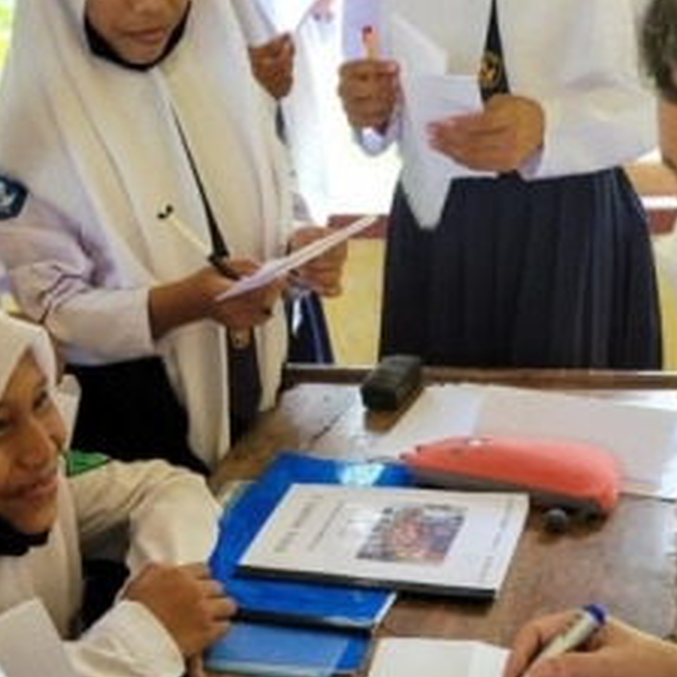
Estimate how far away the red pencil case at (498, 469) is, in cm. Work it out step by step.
Endpoints: (405, 452), (622, 492)
Physical size ~ 27.0 cm
Apparent size = sqrt((622 - 405)**2 + (492 - 452)**2) = 221 px
Focal length ~ 1210 px
Depth = focal length * physical size / apparent size = 1210 * 27.0 / 221 = 147.8 cm
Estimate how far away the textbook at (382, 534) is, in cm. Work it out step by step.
Endpoints: (256, 533), (515, 551)
Physical size ~ 29.8 cm
Apparent size = sqrt((515 - 256)**2 + (551 - 533)**2) = 260 px
Depth = focal length * physical size / apparent size = 1210 * 29.8 / 260 = 138.7 cm
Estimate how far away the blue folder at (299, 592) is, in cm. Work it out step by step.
Endpoints: (212, 571), (391, 592)
Physical size ~ 19.8 cm
Apparent size = sqrt((391 - 212)**2 + (592 - 571)**2) = 180 px
Depth = focal length * physical size / apparent size = 1210 * 19.8 / 180 = 133.1 cm
